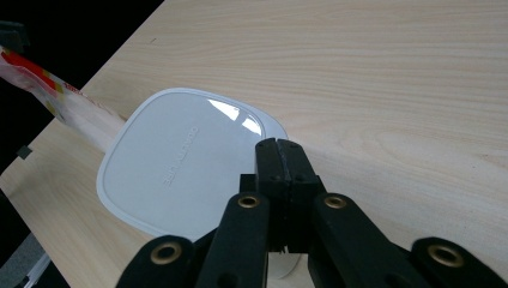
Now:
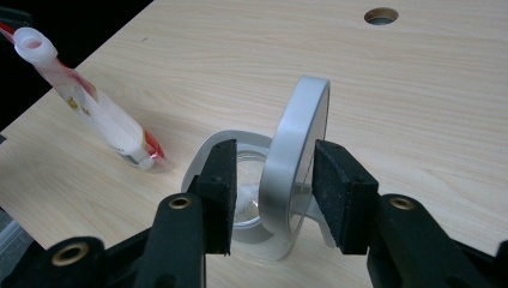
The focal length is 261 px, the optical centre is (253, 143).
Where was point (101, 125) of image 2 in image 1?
[79, 129]
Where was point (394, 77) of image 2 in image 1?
[428, 40]
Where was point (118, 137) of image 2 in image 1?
[101, 141]
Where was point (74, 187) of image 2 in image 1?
[82, 196]
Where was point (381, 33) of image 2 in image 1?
out of view
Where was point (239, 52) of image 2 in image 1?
[244, 38]
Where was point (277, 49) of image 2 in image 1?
[285, 29]
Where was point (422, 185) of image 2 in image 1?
[474, 176]
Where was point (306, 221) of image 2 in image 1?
hidden
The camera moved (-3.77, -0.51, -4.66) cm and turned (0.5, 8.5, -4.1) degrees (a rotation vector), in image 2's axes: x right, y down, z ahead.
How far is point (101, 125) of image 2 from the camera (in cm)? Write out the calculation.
Same point in image 1: (79, 129)
Lens distortion: small
Corrected for the turn = (79, 129) rotated by (-0.5, -8.5, 4.1) degrees = (18, 114)
Shift in x = 18 - 101 = -83 px
Pixels from centre = 18 - 253 = -235 px
Depth = (focal length * move right - pixels from centre * move ahead) / shift = (261 * (-3.77) - (-235) * (-4.66)) / (-83) = (-983.97 - 1095.1) / (-83) = -2079.07 / (-83) = 25.0 cm
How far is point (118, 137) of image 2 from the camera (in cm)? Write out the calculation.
Same point in image 1: (101, 141)
Lens distortion: small
Corrected for the turn = (101, 141) rotated by (-0.5, -8.5, 4.1) degrees = (44, 130)
Shift in x = 44 - 118 = -74 px
Pixels from centre = 44 - 253 = -209 px
Depth = (focal length * move right - pixels from centre * move ahead) / shift = (261 * (-3.77) - (-209) * (-4.66)) / (-74) = (-983.97 - 973.94) / (-74) = -1957.91 / (-74) = 26.5 cm
